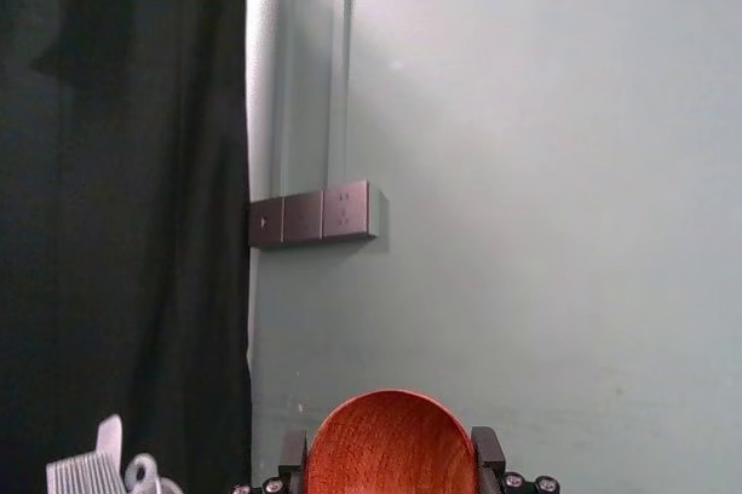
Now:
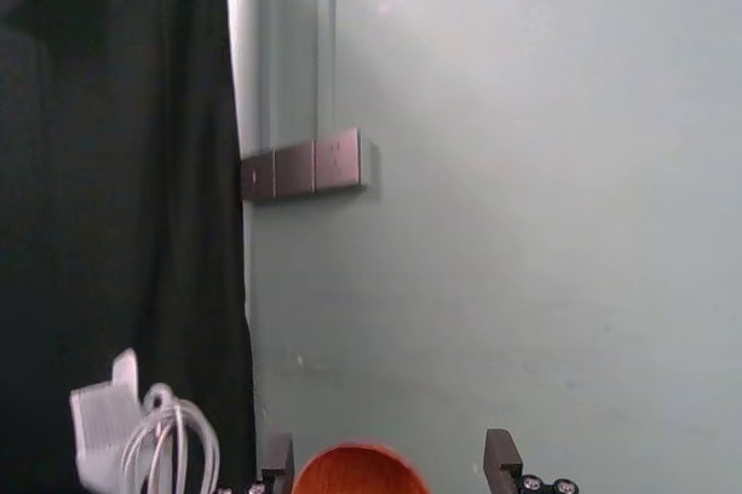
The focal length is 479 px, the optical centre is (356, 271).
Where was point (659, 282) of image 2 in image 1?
[674, 347]
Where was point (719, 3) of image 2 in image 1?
[727, 71]
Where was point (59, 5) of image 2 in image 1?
[84, 55]
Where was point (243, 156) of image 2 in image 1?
[253, 201]
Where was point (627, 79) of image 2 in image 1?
[638, 141]
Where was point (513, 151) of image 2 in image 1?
[523, 208]
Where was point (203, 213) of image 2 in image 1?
[210, 257]
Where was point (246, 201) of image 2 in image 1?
[253, 247]
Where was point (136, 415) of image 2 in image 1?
[116, 490]
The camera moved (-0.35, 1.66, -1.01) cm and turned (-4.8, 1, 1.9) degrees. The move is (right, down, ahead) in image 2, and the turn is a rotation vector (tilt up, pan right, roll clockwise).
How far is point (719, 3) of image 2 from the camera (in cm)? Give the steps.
Match in image 1: (727, 71)
Lens distortion: small
Without the rotation = (727, 71) rotated by (4.8, -1, -1.9) degrees = (721, 13)
Disparity in y = 13 - 3 = 10 px
Pixels from centre = 13 - 271 = -258 px
Depth = (focal length * move down - pixels from centre * move ahead) / disparity = (479 * 1.66 - (-258) * (-1.01)) / 10 = (795.14 - 260.58) / 10 = 534.56 / 10 = 53.5 cm
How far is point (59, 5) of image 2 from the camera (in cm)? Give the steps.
Match in image 1: (84, 55)
Lens distortion: small
Without the rotation = (84, 55) rotated by (4.8, -1, -1.9) degrees = (53, 12)
Disparity in y = 12 - 5 = 7 px, too small to triangulate
Estimated depth: about 70.0 cm
